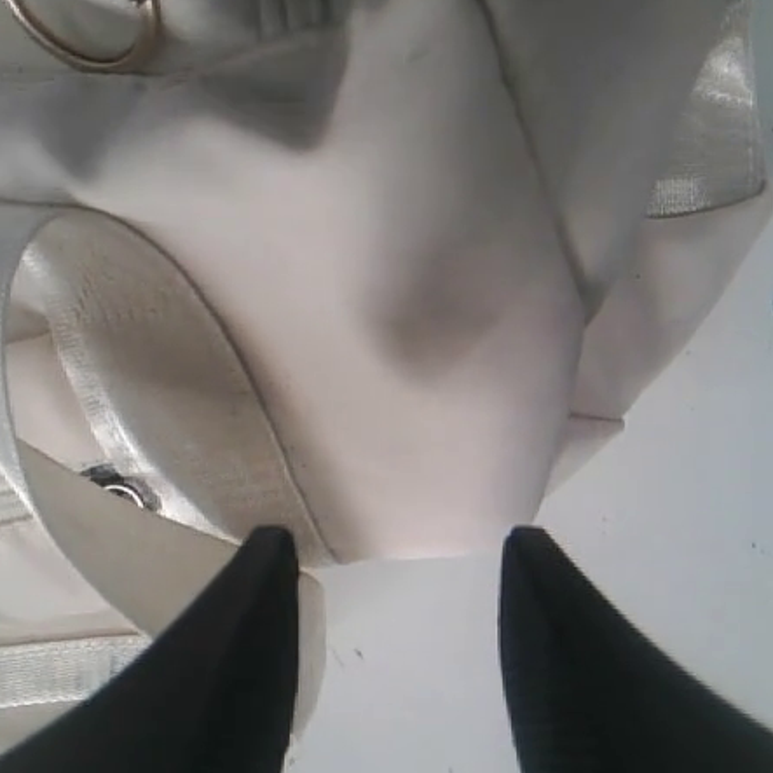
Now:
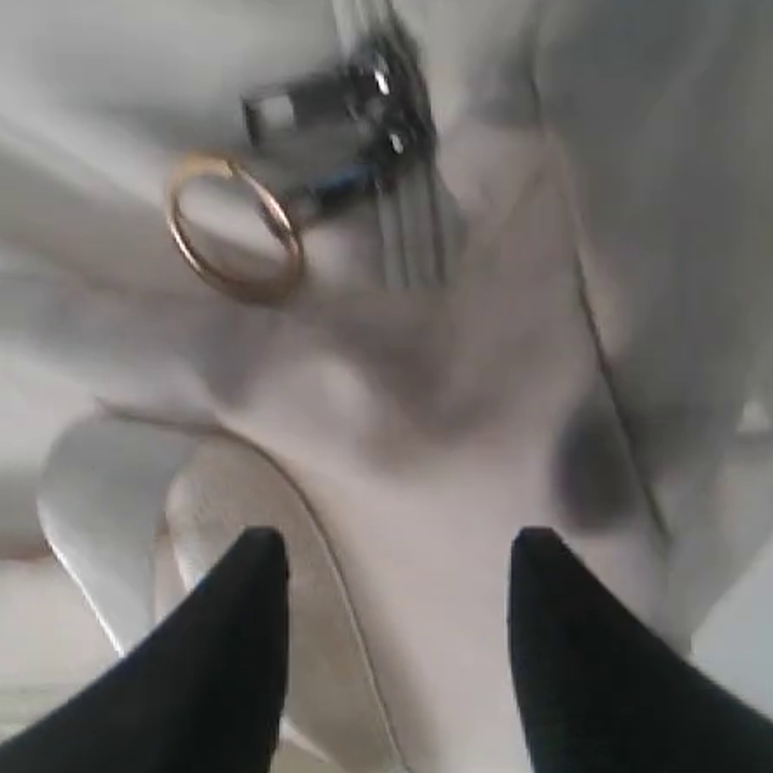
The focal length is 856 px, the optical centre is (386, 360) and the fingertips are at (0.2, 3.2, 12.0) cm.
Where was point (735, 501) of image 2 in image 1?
[669, 279]
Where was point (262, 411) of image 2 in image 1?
[122, 182]
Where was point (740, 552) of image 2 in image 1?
[677, 333]
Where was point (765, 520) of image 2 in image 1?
[702, 298]
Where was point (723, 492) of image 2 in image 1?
[656, 270]
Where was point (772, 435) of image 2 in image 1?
[710, 209]
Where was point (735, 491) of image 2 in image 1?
[669, 268]
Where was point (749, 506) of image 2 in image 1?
[684, 285]
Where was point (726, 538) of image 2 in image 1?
[662, 319]
